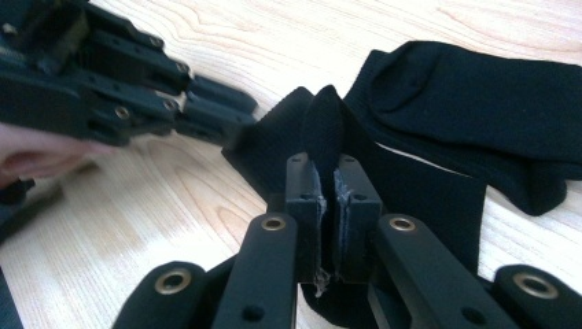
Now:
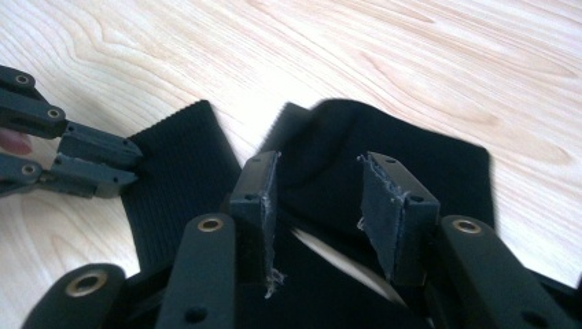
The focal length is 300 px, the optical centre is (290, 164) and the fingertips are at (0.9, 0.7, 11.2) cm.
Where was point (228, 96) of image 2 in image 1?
[314, 53]
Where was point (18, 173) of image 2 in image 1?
[161, 106]
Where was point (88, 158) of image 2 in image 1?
[214, 101]
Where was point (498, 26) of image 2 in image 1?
out of view
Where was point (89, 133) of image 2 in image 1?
[210, 83]
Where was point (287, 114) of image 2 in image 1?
[373, 59]
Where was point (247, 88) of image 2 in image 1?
[331, 45]
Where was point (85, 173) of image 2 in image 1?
[214, 112]
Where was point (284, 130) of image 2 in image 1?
[371, 71]
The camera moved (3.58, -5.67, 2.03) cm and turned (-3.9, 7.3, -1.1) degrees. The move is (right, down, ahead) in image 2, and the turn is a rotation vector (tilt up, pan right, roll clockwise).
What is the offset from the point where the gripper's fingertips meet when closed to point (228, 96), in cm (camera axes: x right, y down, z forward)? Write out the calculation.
Same point in image 1: (314, 53)
Lens distortion: small
Without the rotation = (314, 53) rotated by (3.9, -7.3, 1.1) degrees = (278, 30)
Disparity in y = 30 - 96 = -66 px
Pixels from centre = 30 - 164 = -134 px
Depth = (focal length · move down - pixels from centre · move ahead) / disparity = (300 · (-5.67) - (-134) · 2.03) / (-66) = (-1701 - (-272.02)) / (-66) = -1428.98 / (-66) = 21.7 cm
Right of the camera = (x - centre x) · depth / focal length = (228 - 290) · 21.7 / 300 = -4.5 cm
Down from the camera = (y - centre y) · depth / focal length = (96 - 164) · 21.7 / 300 = -4.9 cm
From the fingertips = (right, down, depth) - fingertips = (-4.5, -4.9, 21.7) - (0.9, 0.7, 11.2) = (-5.4, -5.6, 10.5) cm
Would the fingertips close on that exact spot? no
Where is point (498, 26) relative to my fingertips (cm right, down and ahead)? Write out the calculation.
Same point in image 1: out of view, so can't triangulate
Estimated depth ≈ 22.0 cm
Right of the camera ≈ 15.5 cm
Down from the camera ≈ -10.2 cm
From the fingertips = (right, down, depth) - fingertips = (15.5, -10.2, 22.0) - (0.9, 0.7, 11.2) = (14.6, -10.9, 10.8) cm
Would the fingertips close on that exact spot? no
